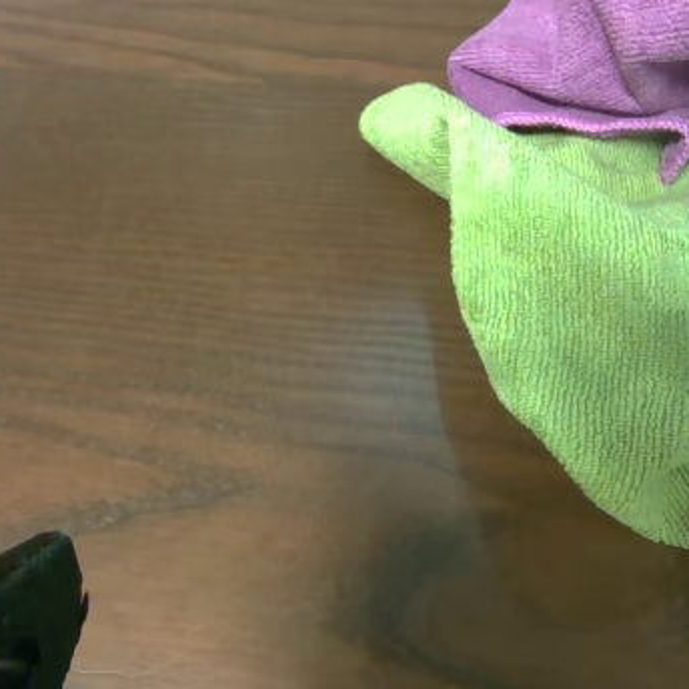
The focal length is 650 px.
the cloth at pixel (601,311) L-R distance from jaws = 2.1 inches to the right
the cloth at pixel (601,311) distance from viewpoint = 6.4 inches
Up/down to aim the jaws at the cloth at pixel (601,311) (camera frame) = up
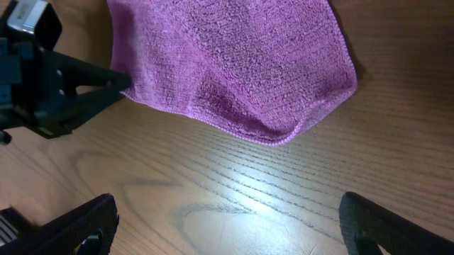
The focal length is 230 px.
the cloth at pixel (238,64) L-R distance from jaws = 0.4 inches to the right
the cloth distance from viewpoint = 7.3 inches
Up/down to aim the jaws at the cloth (camera frame) = up
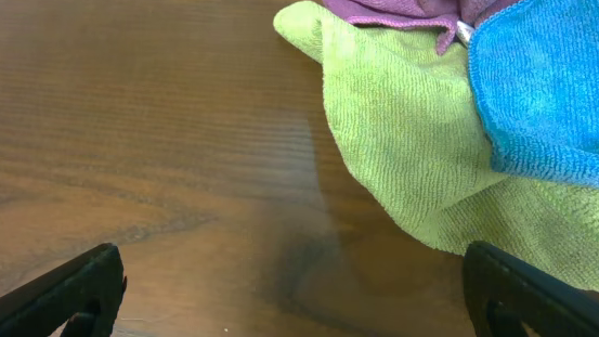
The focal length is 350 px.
the yellow-green cloth at pixel (404,124) L-R distance from jaws = 2.1 inches to the right
the yellow-green cloth at pixel (404,124) distance from viewpoint = 6.4 inches
Up/down to aim the jaws at the yellow-green cloth at pixel (404,124) (camera frame) = up
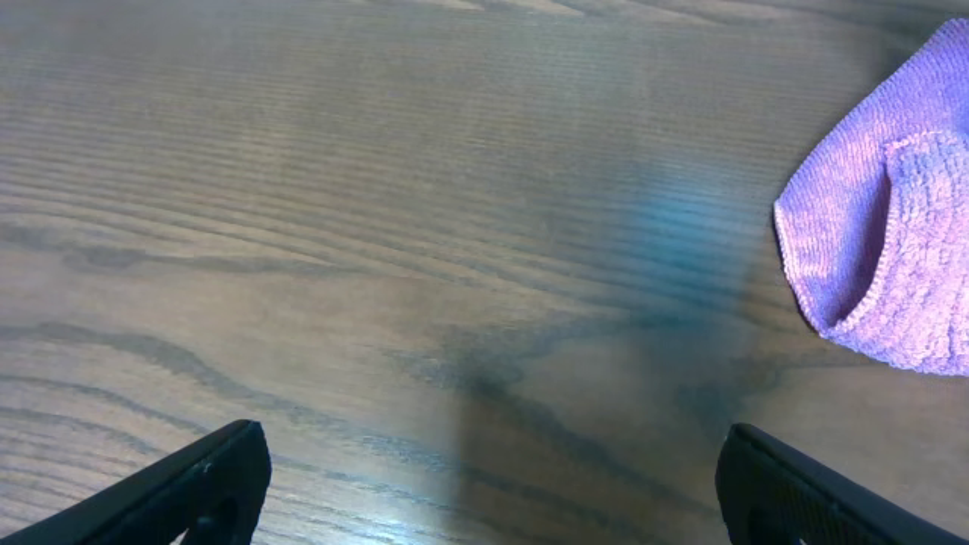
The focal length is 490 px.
the cloth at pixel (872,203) L-R distance from jaws = 6.7 inches to the right
the cloth distance from viewpoint = 8.4 inches
